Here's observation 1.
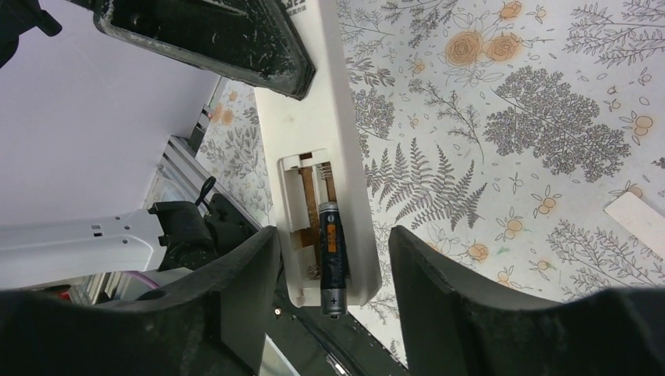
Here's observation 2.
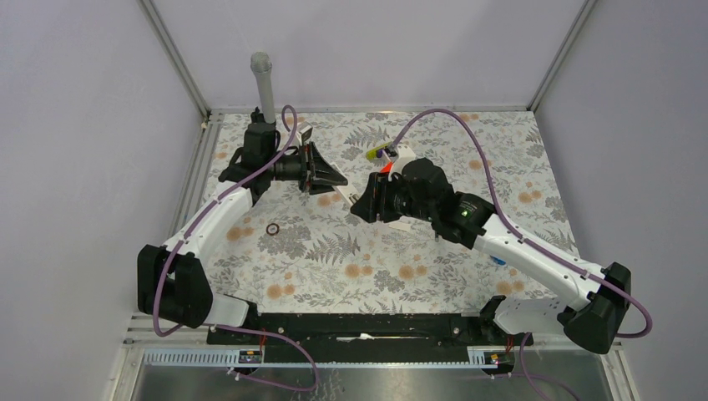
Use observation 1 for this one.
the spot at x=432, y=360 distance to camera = 3.5 inches
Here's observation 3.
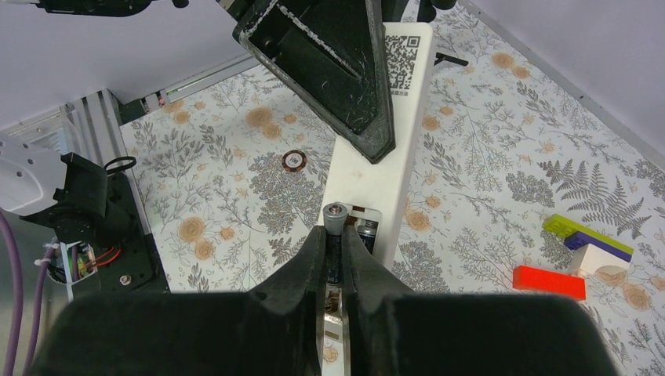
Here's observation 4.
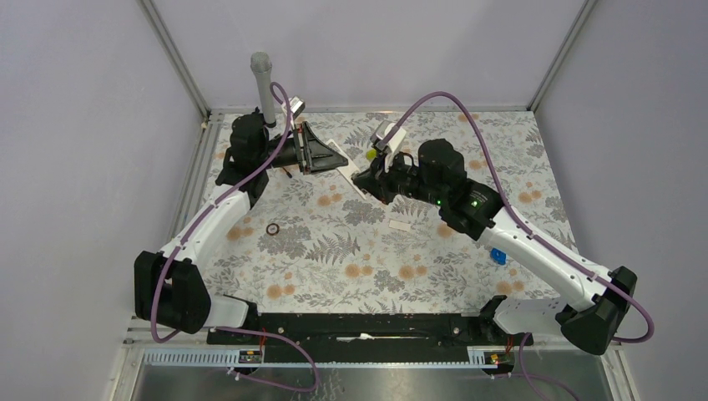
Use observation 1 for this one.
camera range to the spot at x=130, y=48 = 22.5 inches
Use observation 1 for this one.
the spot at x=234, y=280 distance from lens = 3.4 inches
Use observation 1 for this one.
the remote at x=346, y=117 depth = 5.1 inches
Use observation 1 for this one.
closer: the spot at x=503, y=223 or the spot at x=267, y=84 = the spot at x=267, y=84
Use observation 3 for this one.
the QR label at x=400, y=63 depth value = 6.0 inches
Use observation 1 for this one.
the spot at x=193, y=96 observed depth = 27.3 inches
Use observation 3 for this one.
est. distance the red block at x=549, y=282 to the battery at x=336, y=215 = 15.5 inches
